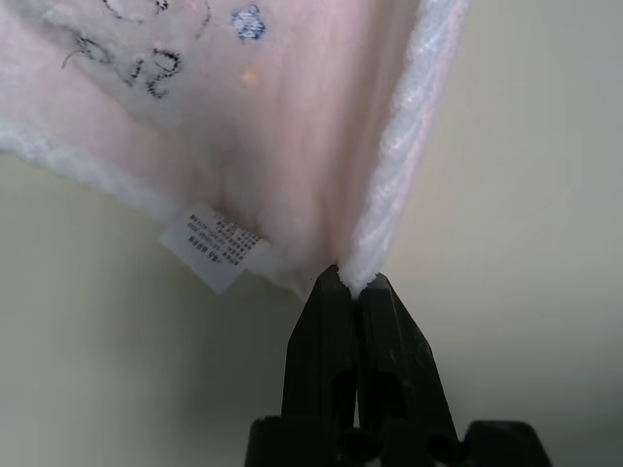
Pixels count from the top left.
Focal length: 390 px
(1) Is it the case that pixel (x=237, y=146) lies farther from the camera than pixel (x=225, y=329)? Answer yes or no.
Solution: no
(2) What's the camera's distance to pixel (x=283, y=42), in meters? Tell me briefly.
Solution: Depth: 0.117 metres.
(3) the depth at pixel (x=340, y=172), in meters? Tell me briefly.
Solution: Roughly 0.120 metres from the viewpoint.
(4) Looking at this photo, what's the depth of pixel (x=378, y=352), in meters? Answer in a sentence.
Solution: I'd say 0.077 metres.
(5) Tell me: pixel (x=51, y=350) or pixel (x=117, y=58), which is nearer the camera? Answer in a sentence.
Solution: The nearer one is pixel (x=117, y=58).
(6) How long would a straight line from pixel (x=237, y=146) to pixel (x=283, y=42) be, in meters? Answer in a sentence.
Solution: My estimate is 0.035 metres.
